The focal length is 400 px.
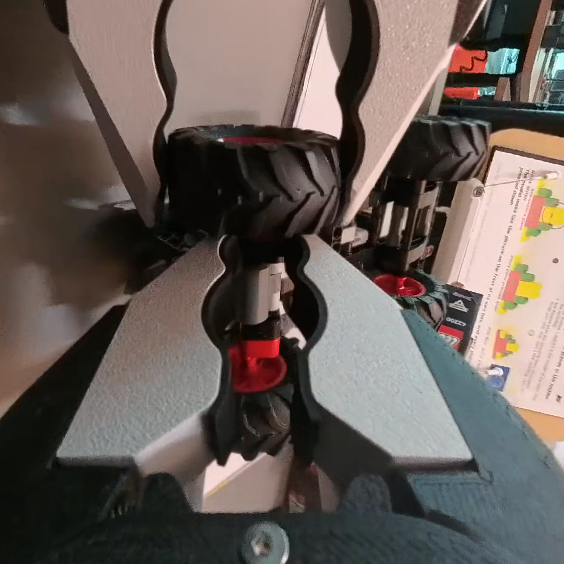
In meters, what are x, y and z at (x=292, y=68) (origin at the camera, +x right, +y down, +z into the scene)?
(0.006, -0.140, 0.258)

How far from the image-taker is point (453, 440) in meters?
0.069

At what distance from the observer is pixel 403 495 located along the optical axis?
6.4 centimetres

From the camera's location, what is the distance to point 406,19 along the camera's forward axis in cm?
9.2

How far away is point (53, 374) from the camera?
7.6 cm

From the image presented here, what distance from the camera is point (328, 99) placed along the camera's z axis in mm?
306

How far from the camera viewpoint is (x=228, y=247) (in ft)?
0.384

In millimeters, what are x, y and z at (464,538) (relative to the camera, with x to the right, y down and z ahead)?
(23, 32, 53)

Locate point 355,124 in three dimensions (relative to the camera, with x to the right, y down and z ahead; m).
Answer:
(0.020, -0.044, 0.111)

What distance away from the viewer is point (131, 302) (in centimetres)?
9.4

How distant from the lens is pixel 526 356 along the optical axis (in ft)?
1.626

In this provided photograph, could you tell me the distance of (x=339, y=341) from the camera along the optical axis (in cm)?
8.6
